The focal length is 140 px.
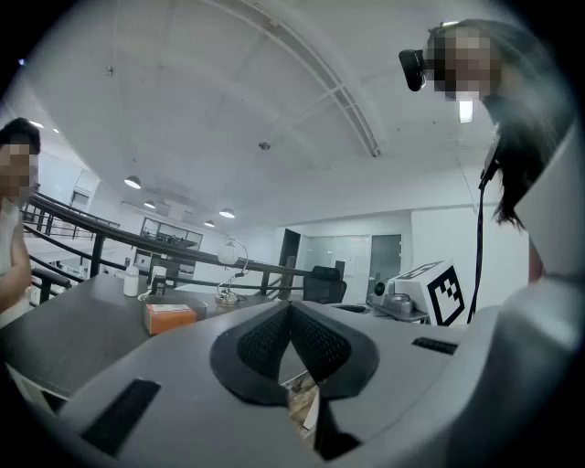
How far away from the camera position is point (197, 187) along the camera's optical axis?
4.378 m

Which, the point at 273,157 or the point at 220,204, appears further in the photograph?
the point at 220,204

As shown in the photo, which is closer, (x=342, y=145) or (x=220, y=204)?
(x=342, y=145)

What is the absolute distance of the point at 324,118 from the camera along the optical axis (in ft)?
6.623

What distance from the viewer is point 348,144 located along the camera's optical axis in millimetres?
2476

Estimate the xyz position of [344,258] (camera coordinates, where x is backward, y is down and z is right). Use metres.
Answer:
(-4.277, 0.783, 1.712)

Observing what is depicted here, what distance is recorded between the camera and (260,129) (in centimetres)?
242.3

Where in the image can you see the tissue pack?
(170, 317)

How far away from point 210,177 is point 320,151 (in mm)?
3468

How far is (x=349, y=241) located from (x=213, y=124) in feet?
16.095

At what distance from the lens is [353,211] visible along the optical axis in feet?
8.519

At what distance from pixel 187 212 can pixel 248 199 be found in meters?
3.093

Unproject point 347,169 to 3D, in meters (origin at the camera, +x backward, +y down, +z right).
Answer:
(-2.881, -1.495, 1.301)

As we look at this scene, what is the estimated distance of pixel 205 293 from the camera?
81.9 centimetres

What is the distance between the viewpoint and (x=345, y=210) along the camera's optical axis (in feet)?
8.890

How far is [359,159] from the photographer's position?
2742 mm

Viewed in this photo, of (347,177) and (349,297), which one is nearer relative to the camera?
(347,177)

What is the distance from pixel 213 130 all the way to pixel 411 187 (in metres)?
4.214
